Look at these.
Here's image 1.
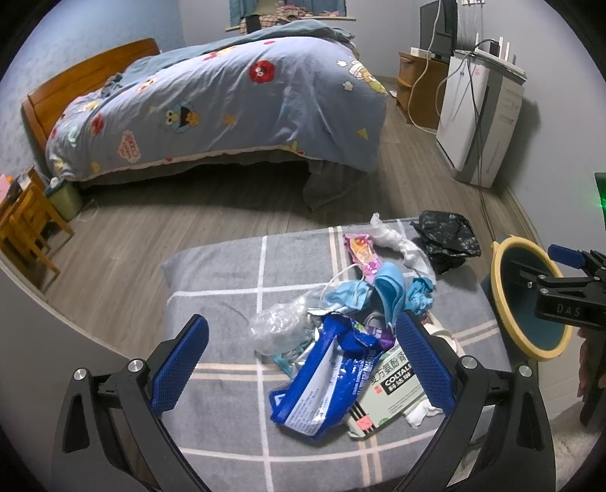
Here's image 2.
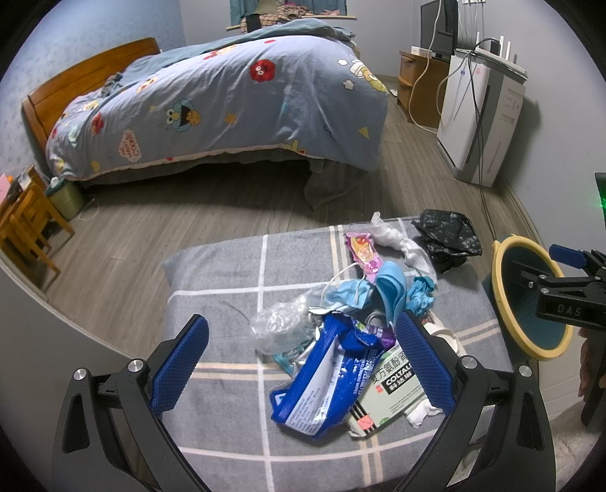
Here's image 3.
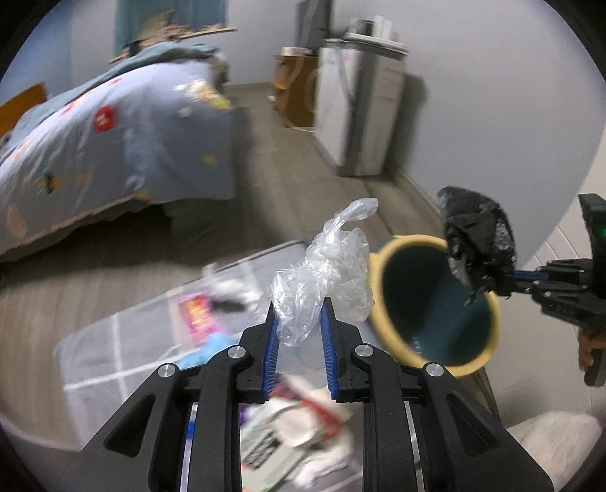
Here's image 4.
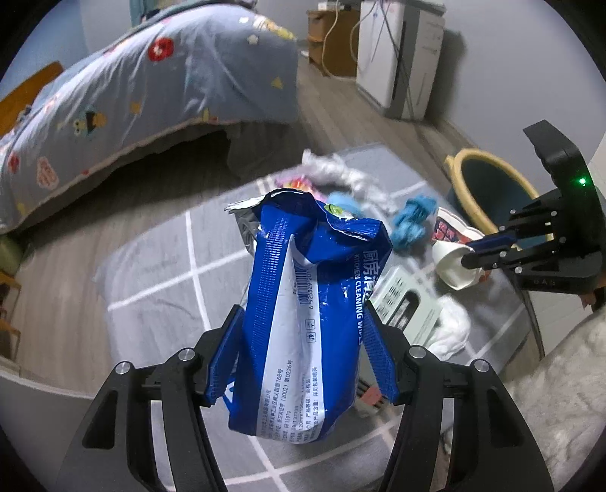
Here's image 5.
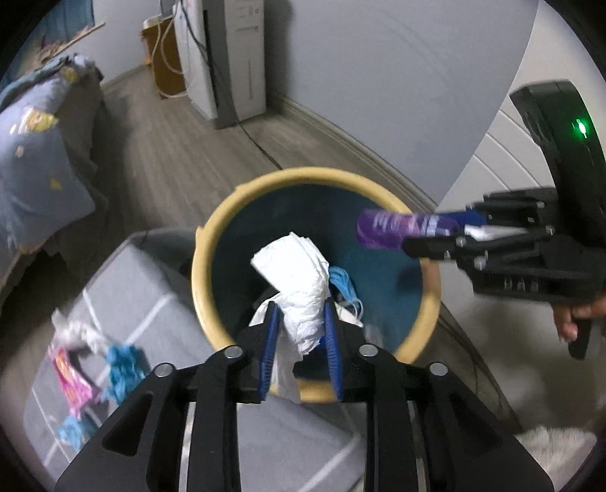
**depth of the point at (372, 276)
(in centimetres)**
35.8 cm.

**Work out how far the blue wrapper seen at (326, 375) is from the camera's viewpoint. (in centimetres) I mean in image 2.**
21.4 cm.

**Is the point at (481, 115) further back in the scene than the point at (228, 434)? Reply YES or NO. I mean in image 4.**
YES.

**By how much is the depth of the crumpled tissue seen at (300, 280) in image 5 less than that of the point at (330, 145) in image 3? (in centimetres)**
86.7 cm.

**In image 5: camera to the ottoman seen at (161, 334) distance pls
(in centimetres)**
20.4 cm.

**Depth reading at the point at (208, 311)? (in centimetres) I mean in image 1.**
32.4 cm.

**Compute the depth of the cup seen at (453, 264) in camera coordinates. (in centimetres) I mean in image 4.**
20.6 cm.

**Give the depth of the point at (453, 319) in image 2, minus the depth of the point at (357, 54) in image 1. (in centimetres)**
-51.2 cm.

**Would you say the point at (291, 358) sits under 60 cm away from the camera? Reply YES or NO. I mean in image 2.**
YES.

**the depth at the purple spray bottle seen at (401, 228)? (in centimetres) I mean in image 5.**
16.3 cm.

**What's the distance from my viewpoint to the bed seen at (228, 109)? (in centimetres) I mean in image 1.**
58.8 cm.

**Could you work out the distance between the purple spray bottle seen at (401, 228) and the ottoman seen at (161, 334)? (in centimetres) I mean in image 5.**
25.3 cm.

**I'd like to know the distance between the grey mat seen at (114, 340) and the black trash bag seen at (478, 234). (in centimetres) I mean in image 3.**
49.4 cm.

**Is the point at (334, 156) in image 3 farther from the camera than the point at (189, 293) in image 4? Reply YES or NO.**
YES.

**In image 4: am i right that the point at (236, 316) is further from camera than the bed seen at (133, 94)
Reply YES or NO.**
NO.

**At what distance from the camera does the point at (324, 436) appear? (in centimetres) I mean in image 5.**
16.6 cm.

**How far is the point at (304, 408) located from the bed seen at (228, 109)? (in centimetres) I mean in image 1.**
73.9 cm.

